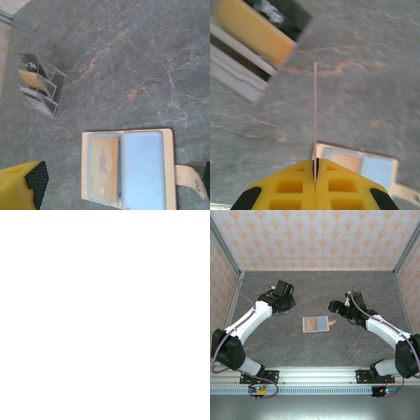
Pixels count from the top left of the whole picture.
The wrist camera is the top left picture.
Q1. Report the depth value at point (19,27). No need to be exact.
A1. 62 centimetres.

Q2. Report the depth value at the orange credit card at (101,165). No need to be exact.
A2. 27 centimetres.

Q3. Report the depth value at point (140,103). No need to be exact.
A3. 25 centimetres.

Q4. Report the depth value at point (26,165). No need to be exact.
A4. 9 centimetres.

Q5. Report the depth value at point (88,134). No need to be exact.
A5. 31 centimetres.

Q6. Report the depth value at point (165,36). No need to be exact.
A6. 23 centimetres.

